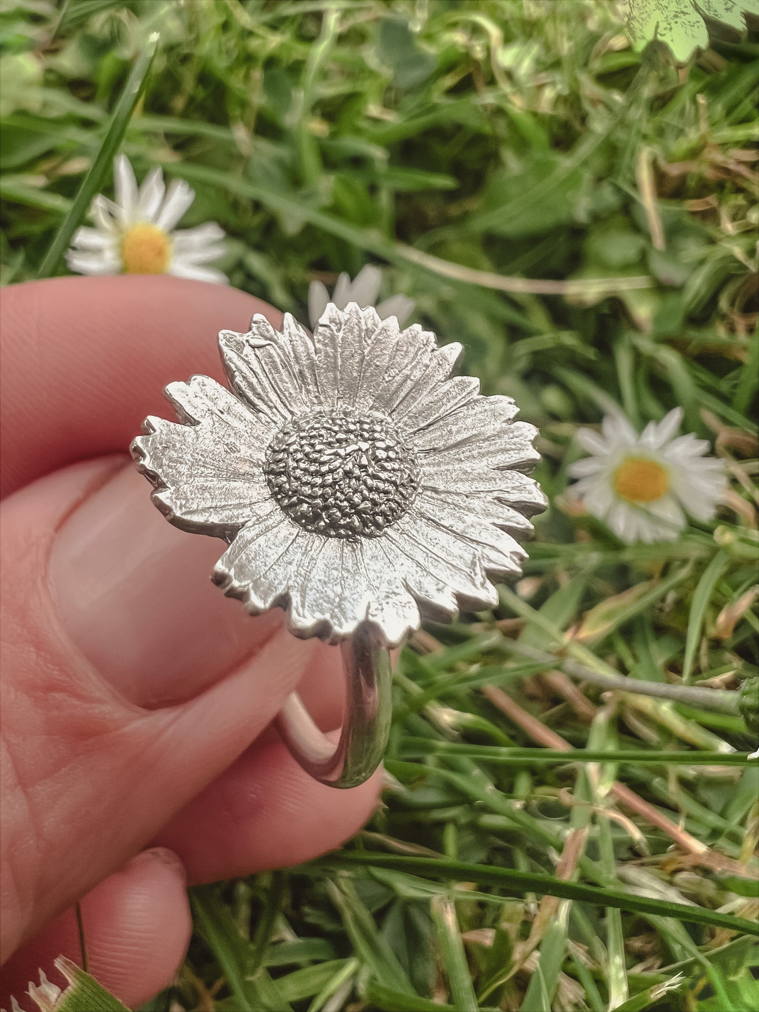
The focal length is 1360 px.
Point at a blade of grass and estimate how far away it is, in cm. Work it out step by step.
Position in the image: (102, 157)
Endpoints: (45, 277), (157, 31)
Span in pixels = √((157 − 45)² + (277 − 31)²) = 270 px
Physical span ≈ 2.1 cm
Distance from the camera = focal length × physical span ÷ span in pixels = 1360 × 2.1 ÷ 270 = 10.6 cm
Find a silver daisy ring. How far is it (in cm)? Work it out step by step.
Position in the image: (346, 497)
Endpoints: (286, 315), (374, 768)
Span in pixels = √((374 − 286)² + (768 − 315)²) = 461 px
Physical span ≈ 2.8 cm
Distance from the camera = focal length × physical span ÷ span in pixels = 1360 × 2.8 ÷ 461 = 8.3 cm
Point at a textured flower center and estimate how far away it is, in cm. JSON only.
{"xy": [341, 472], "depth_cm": 8.1}
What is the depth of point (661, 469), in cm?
12.1
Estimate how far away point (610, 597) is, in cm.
12.0
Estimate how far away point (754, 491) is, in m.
0.121
